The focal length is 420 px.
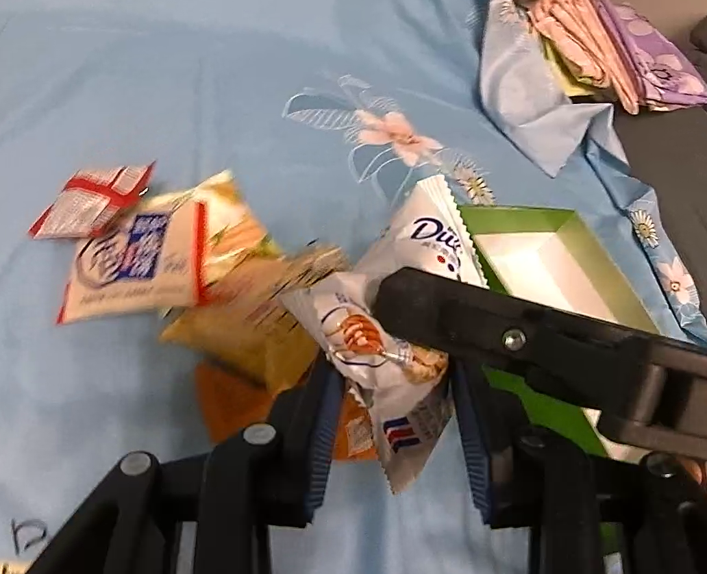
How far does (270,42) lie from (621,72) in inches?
25.62

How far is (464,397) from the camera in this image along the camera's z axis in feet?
0.320

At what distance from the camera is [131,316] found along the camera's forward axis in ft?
0.714

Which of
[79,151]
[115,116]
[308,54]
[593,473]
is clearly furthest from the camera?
[308,54]

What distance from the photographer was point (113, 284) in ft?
0.665

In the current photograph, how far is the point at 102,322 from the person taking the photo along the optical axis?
207mm

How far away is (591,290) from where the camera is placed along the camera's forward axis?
38.3 cm

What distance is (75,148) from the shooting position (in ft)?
0.830

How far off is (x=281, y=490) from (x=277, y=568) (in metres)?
0.143

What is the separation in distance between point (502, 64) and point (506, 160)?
0.617 ft

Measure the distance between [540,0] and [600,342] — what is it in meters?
0.795

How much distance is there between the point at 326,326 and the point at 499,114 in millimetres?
611

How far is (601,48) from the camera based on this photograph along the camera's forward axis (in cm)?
59.9

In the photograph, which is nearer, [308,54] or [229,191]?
[229,191]

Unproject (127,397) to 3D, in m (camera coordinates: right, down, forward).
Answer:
(-0.119, 0.059, 0.193)

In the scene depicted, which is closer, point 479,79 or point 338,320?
point 338,320

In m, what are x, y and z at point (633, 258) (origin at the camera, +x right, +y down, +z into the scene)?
(0.447, -0.038, 0.567)

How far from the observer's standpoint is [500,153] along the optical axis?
567 millimetres

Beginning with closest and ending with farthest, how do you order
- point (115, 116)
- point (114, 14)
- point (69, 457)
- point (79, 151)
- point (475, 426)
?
point (475, 426), point (69, 457), point (79, 151), point (115, 116), point (114, 14)

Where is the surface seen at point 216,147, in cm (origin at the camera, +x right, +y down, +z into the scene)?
(-11.5, -11.1, 31.9)

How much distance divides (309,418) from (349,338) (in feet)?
0.097

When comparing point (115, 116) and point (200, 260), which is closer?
point (200, 260)

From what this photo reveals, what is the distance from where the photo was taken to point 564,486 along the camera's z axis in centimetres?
6.2
